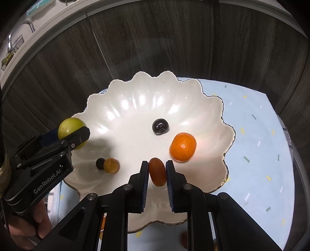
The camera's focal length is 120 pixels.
[request] Please determine how far apart the small yellow-brown fruit at pixel (111,165) and the blue cloth at pixel (252,145) are. In inches, please. A rough figure will do.
[reply] As the crow flies, the small yellow-brown fruit at pixel (111,165) to the blue cloth at pixel (252,145) is 11 in.
[request] Can I get the width of the dark plum at pixel (160,126) (inches)? A rough figure will do.
[reply] The width across the dark plum at pixel (160,126) works out to 1 in.
[request] Tell me which of the white scalloped bowl at pixel (136,100) and the small dark berry at pixel (100,163) sits nearer to the lens.
[reply] In the comparison between the white scalloped bowl at pixel (136,100) and the small dark berry at pixel (100,163), the closer to the camera is the small dark berry.
